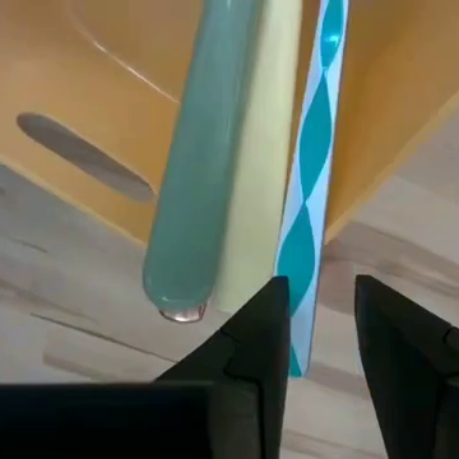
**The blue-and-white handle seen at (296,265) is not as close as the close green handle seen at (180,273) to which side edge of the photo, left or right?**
left

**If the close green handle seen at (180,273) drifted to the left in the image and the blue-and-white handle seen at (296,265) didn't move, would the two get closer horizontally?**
no

